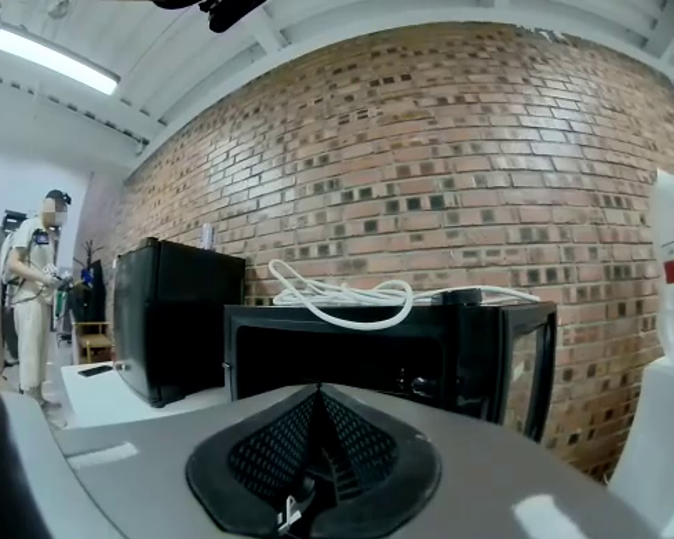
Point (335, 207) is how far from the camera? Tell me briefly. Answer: From the viewpoint of this photo, point (335, 207) is 0.71m away.
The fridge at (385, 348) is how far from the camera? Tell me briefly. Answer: From the viewpoint of this photo, the fridge at (385, 348) is 0.29m away.
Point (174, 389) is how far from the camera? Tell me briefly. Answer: From the viewpoint of this photo, point (174, 389) is 0.45m away.
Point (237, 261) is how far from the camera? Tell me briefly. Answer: From the viewpoint of this photo, point (237, 261) is 0.75m away.
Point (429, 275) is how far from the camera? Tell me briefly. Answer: From the viewpoint of this photo, point (429, 275) is 0.59m away.
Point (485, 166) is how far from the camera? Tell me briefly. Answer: From the viewpoint of this photo, point (485, 166) is 0.57m away.
